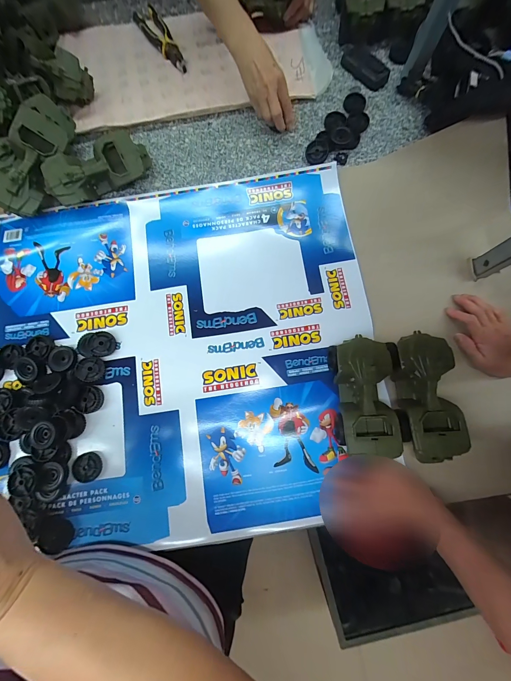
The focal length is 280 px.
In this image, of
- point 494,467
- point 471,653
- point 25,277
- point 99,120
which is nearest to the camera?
point 494,467

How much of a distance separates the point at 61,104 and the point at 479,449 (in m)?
1.027

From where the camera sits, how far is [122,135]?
491mm

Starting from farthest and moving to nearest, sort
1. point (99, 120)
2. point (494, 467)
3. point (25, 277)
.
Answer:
point (99, 120)
point (25, 277)
point (494, 467)

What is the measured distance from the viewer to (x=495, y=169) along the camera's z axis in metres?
0.458

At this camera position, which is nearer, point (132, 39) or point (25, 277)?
point (25, 277)

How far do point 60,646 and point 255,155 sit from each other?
71.0 cm

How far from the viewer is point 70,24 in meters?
0.609

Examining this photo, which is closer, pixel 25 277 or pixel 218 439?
pixel 218 439

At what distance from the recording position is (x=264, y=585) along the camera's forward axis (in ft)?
3.339

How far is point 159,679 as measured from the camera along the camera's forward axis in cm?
18.5

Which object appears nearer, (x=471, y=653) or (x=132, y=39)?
(x=132, y=39)

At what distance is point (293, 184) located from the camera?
0.543 metres

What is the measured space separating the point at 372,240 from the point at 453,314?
0.198 metres

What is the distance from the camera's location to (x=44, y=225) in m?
0.535

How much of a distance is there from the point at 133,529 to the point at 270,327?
39.0 cm

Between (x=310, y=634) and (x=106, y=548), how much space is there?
3.225ft

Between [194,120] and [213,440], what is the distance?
0.640 m

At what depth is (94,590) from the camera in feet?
0.718

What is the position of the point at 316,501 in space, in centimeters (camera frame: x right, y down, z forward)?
(9.6, 25.6, 43.9)

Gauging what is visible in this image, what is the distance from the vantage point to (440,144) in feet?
1.575

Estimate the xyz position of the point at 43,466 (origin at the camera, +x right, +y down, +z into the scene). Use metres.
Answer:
(-0.334, 0.197, 0.435)

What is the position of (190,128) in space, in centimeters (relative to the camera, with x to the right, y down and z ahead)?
(-13.6, -44.5, 57.9)
